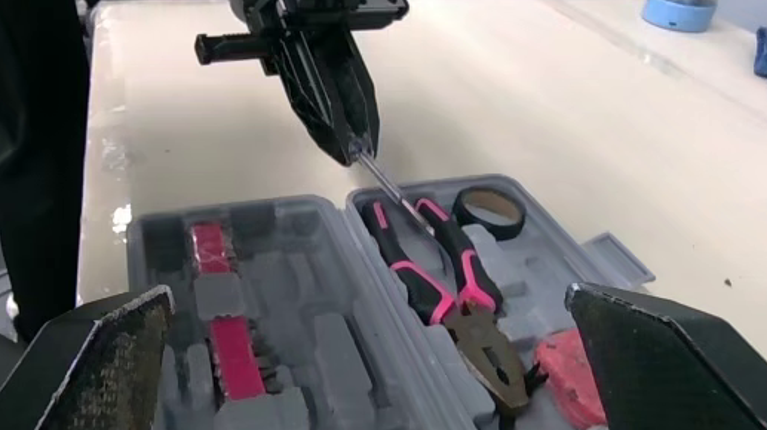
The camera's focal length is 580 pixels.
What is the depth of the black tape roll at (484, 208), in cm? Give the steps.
Real size ≈ 4.3 cm
Opposite edges: (457, 196), (523, 227)
Apparent size = √((523 − 457)² + (227 − 196)²) = 73 px
Distance = focal length × real size ÷ apparent size = 580 × 4.3 ÷ 73 = 34.2 cm
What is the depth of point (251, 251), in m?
0.33
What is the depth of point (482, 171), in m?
0.43
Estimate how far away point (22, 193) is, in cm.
82.6
